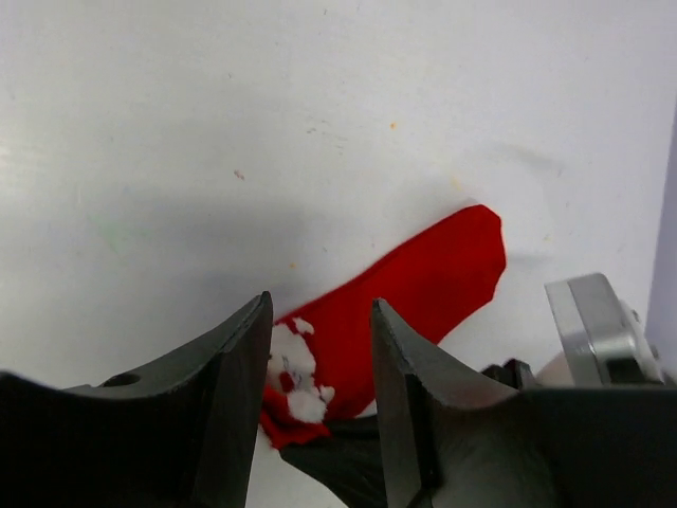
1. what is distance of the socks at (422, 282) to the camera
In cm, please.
Roughly 28.3 cm from the viewpoint.
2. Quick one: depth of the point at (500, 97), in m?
0.318 m, roughly.
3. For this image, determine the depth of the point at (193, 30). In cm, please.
It's about 18.4 cm away.
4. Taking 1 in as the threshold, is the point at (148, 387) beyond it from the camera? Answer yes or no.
yes
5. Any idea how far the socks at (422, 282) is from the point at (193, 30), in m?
It's about 0.198 m.
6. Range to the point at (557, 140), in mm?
The depth is 373 mm.
